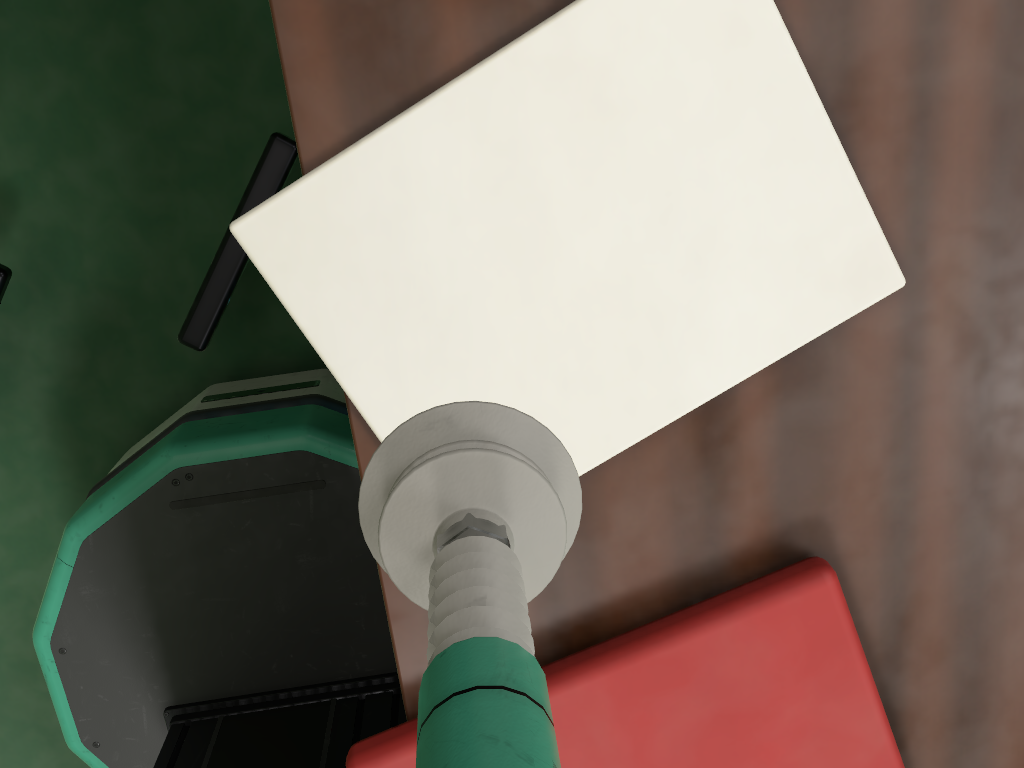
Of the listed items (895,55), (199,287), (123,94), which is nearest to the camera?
(895,55)

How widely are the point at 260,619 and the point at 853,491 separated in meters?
0.760

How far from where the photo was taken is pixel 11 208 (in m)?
1.125

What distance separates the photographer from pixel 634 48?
381 mm

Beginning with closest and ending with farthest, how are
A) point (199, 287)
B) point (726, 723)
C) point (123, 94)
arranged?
point (726, 723) → point (123, 94) → point (199, 287)

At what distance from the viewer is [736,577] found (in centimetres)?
46.6

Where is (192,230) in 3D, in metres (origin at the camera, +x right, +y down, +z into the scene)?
(-0.391, -0.188, 1.148)

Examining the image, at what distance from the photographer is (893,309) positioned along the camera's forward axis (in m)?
0.429

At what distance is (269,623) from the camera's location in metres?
1.040

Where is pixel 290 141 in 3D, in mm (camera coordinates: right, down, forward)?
(-242, -265, 1027)

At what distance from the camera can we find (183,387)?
120.7 cm

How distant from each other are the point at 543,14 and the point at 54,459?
1.070m

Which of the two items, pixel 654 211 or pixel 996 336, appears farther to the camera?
pixel 996 336

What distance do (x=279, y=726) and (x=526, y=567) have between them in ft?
3.095

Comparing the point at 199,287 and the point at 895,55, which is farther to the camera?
the point at 199,287

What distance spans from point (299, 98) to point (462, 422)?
0.820ft

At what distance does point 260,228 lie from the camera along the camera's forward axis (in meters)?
0.392

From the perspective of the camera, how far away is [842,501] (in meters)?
0.457

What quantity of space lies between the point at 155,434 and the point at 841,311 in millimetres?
912

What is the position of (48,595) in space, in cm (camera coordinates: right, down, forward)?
(-50.1, 22.9, 101.5)

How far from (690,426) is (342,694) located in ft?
2.461

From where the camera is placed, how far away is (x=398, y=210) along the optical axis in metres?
0.394

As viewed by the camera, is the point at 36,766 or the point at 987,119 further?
the point at 36,766
